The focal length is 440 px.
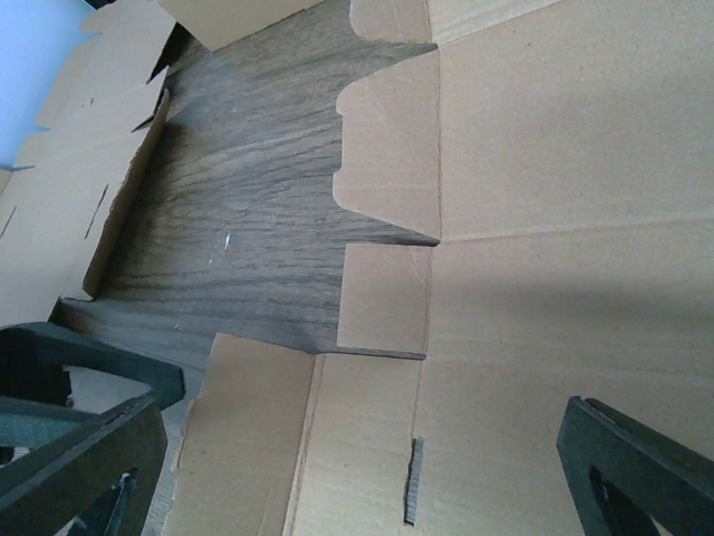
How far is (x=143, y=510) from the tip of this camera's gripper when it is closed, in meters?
0.049

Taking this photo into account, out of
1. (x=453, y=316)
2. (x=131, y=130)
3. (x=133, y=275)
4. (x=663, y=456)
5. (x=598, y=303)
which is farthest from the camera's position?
(x=131, y=130)

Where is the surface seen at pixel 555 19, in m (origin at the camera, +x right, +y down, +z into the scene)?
(0.096, -0.119, 0.206)

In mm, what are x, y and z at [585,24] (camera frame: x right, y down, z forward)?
(105, -111, 196)

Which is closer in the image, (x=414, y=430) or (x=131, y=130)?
(x=414, y=430)

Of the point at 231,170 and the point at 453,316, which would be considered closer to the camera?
the point at 453,316

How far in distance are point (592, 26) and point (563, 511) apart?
0.199 m

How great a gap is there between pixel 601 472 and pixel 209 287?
243 millimetres

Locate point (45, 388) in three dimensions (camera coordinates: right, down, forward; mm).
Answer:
(-140, 54, 195)

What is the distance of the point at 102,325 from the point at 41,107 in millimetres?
509

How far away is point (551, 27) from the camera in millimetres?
206

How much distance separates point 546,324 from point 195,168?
0.293 m

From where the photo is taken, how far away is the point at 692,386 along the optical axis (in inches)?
5.09

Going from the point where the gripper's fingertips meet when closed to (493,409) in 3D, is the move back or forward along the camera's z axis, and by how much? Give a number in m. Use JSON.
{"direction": "forward", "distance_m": 0.063}

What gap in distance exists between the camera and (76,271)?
1.309ft

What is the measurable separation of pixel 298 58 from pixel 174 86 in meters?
0.182

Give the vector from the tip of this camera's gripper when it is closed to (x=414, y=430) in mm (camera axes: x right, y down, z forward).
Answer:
(22, 30, 76)

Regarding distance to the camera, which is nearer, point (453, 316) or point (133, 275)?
point (453, 316)

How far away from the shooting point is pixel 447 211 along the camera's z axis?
20.1 cm

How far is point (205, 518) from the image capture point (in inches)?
6.69

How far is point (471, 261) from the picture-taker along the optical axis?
0.607 feet

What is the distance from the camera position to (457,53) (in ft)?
0.767

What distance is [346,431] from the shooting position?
0.188m

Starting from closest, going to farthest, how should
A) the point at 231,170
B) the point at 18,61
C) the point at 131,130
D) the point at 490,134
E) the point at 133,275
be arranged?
1. the point at 490,134
2. the point at 231,170
3. the point at 133,275
4. the point at 131,130
5. the point at 18,61

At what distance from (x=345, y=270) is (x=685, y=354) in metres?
0.140

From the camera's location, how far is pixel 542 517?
138mm

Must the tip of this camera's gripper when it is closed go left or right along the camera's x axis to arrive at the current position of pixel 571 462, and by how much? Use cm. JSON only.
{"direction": "right", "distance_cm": 4.7}
